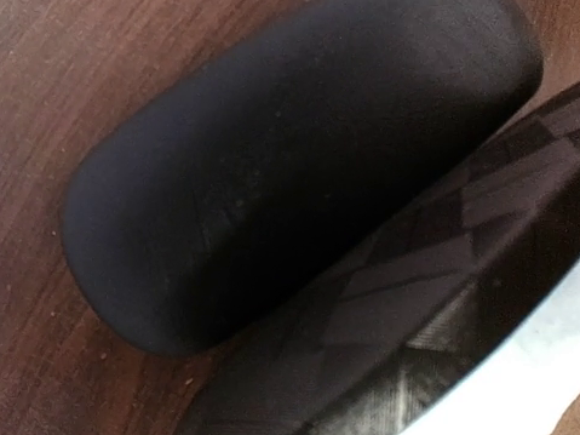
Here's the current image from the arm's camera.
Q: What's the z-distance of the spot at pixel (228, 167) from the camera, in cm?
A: In this image, the depth of the spot at pixel (228, 167) is roughly 9.2 cm.
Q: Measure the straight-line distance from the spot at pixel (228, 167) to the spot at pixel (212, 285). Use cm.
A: The distance of the spot at pixel (228, 167) from the spot at pixel (212, 285) is about 2.8 cm.
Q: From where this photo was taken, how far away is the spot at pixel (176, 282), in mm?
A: The spot at pixel (176, 282) has a depth from the camera of 93 mm.
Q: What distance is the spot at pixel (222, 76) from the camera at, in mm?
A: The z-distance from the camera to the spot at pixel (222, 76) is 94 mm.
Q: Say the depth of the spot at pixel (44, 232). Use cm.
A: The spot at pixel (44, 232) has a depth from the camera of 12.0 cm.
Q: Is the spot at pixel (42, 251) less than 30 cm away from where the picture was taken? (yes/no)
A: Yes.
